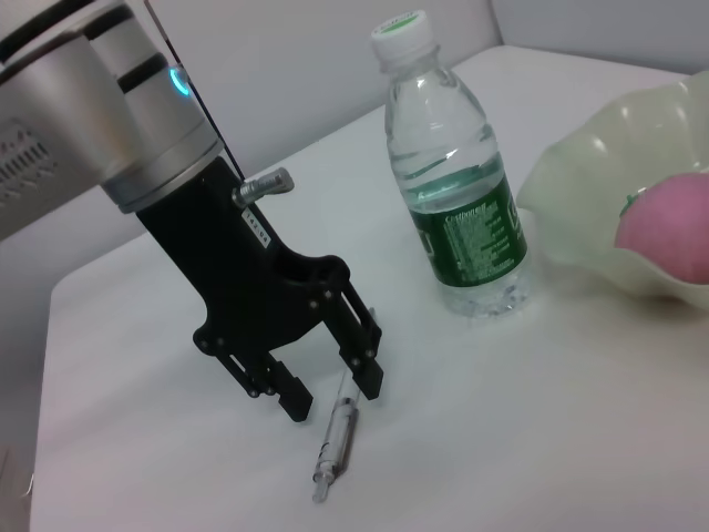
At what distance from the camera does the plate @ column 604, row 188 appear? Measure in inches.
Around 17.1 inches
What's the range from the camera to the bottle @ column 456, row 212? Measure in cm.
Around 36.8 centimetres
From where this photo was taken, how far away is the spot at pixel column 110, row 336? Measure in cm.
Around 58.8 centimetres
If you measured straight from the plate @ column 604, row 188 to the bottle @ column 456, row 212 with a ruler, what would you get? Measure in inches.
Around 4.9 inches
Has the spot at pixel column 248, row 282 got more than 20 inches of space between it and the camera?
No
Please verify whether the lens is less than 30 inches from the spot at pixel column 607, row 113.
Yes
